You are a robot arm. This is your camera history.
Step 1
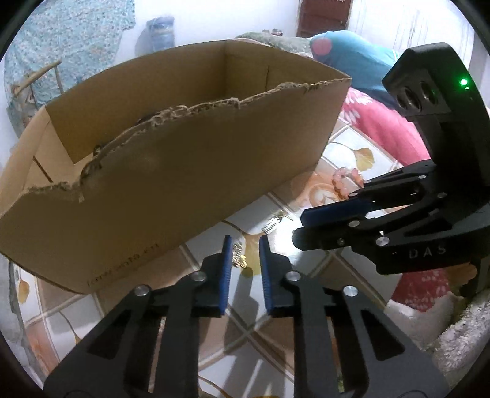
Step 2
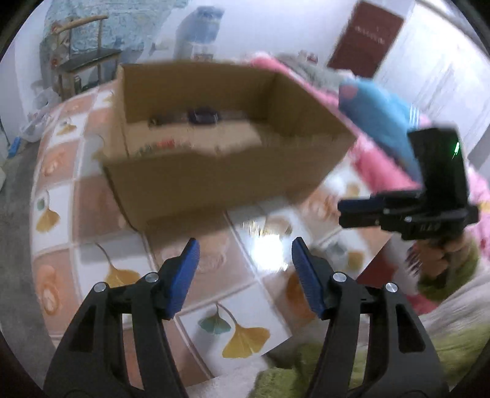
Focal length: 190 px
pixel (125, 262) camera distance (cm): 16
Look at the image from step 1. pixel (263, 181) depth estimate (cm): 16
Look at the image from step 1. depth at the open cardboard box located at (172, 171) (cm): 9
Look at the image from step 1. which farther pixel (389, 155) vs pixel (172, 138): pixel (389, 155)
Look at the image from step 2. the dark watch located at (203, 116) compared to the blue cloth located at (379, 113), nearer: dark watch
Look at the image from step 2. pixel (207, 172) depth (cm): 15
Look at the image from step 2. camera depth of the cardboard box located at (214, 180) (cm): 16
